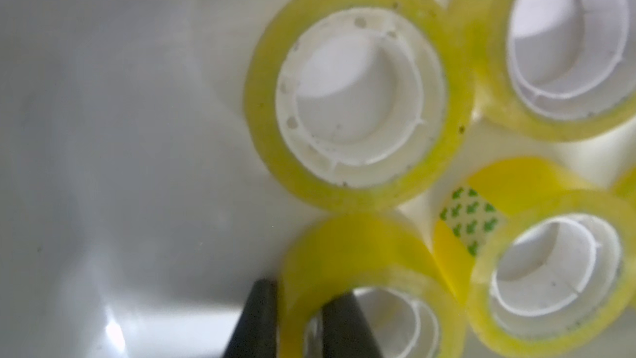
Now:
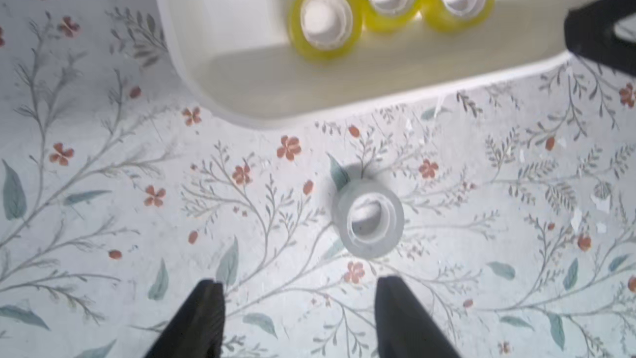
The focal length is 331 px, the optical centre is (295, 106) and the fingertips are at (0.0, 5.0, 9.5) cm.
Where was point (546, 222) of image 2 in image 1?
out of view
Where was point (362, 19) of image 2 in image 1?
[459, 336]
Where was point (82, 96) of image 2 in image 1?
out of view
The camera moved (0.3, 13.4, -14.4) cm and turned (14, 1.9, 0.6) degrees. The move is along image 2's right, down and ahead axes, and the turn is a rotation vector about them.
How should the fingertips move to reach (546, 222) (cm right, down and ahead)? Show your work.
In image 1: out of view, so can't triangulate
Depth ≈ 25.7 cm
Right of the camera ≈ 19.6 cm
Down from the camera ≈ 8.4 cm
From the fingertips = (right, down, depth) − fingertips = (19.6, 8.4, 25.7) − (0.0, 5.0, 9.5) = (19.6, 3.4, 16.2) cm
Is that point where the fingertips would close? no
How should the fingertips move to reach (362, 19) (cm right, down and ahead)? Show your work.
In image 1: (459, 336)
Lens distortion: small
Without the rotation = (459, 336) rotated by (-14, -1.9, -0.6) degrees = (486, 475)
Parallax in y = 475 − 19 = 456 px
Pixels from centre = 475 − 106 = 369 px
Depth = (focal length × move down − pixels from centre × move ahead) ÷ parallax = (331 × 13.4 − 369 × (-14.4)) ÷ 456 = (4435.4 − (-5313.6)) ÷ 456 = 9749 ÷ 456 = 21.4 cm
Right of the camera ≈ 4.4 cm
Down from the camera ≈ -5.2 cm
From the fingertips = (right, down, depth) − fingertips = (4.4, -5.2, 21.4) − (0.0, 5.0, 9.5) = (4.4, -10.2, 11.9) cm
Is that point where the fingertips would close? no
